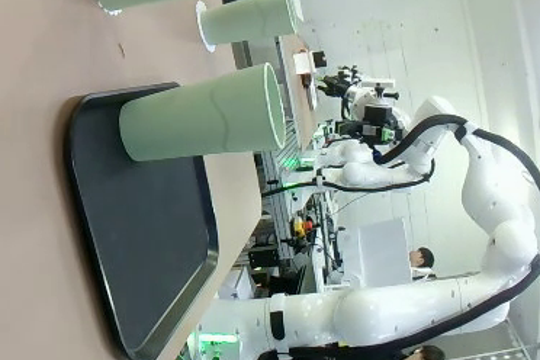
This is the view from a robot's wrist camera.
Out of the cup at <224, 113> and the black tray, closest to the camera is the cup.
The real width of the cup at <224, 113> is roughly 68 mm.
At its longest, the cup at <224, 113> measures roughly 168 mm.
